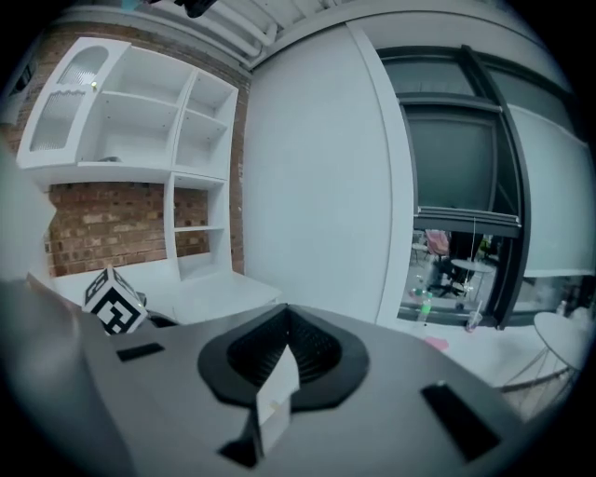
Prompt: From where this photo was taken, how far away is pixel <260, 215>?
Response: Approximately 99.2 centimetres.

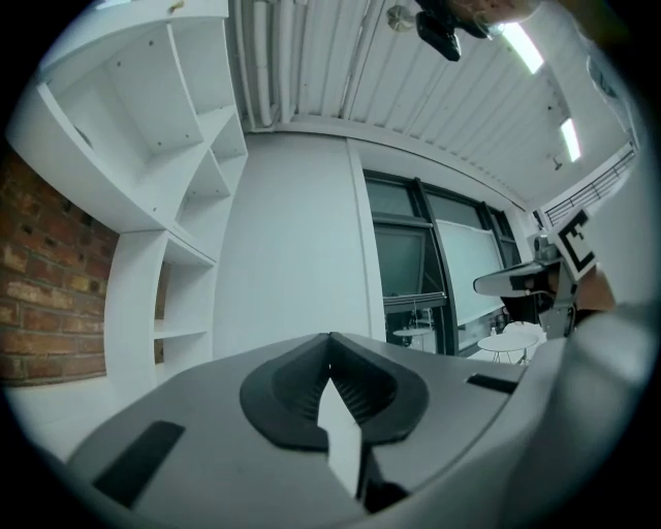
Prompt: From where this photo was taken, how far away is pixel <227, 301>?
Response: Approximately 76.4 centimetres.

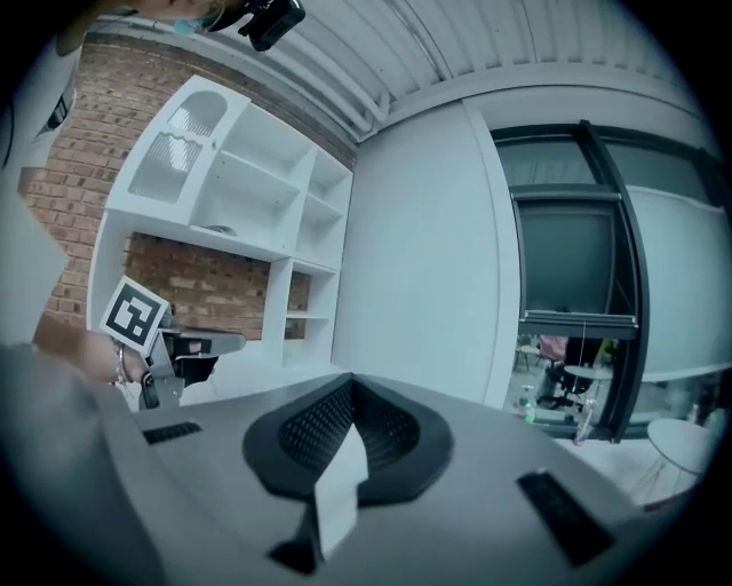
Prompt: From where this photo was taken, how far away is pixel <303, 308>?
Response: Approximately 106.8 centimetres.

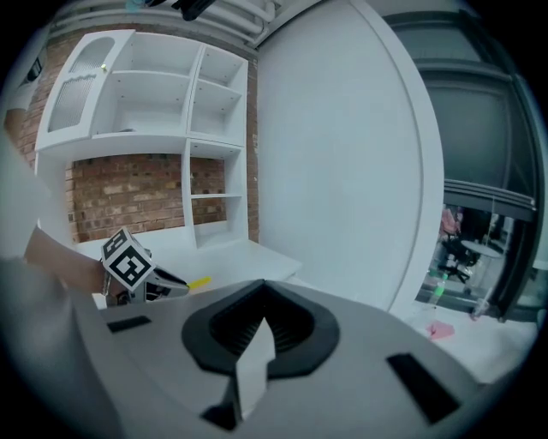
Prompt: From where this photo was taken, how far away is pixel <265, 204>?
Response: Approximately 103.0 centimetres.

